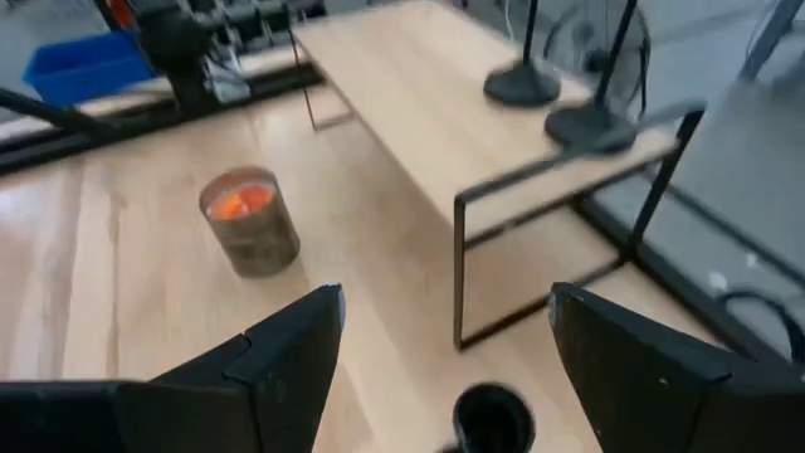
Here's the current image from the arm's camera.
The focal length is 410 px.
Query: If I stand where the camera is, which way do I move my hand to go from the small cup at 242,203 to the glossy black cup at 493,420, right or left? Return JSON.
Result: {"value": "right"}
Query: If both were identical tools, which would look larger to this wrist camera, the small cup at 242,203 or the glossy black cup at 493,420? Return JSON.
Result: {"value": "the glossy black cup"}
Query: After the glossy black cup at 493,420 and the small cup at 242,203 trade places, the glossy black cup at 493,420 ends up on which side of where it started in the image, left or right? Return JSON.
Result: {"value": "left"}
